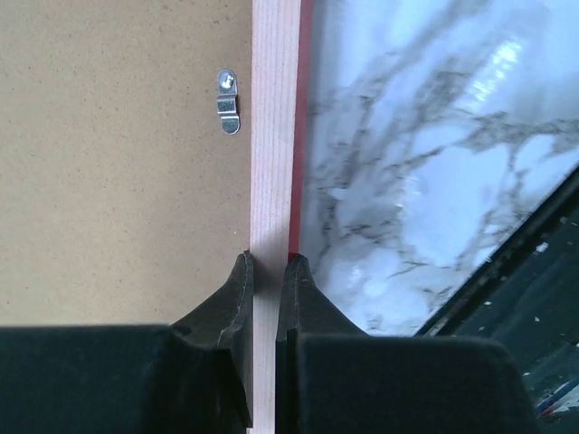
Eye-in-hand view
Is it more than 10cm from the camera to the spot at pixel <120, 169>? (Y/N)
Y

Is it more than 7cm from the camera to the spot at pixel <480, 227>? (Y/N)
Y

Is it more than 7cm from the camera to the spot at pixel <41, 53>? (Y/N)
Y

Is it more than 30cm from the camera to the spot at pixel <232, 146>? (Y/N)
N

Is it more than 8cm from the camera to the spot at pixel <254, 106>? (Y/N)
Y

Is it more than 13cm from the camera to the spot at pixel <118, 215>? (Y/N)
Y

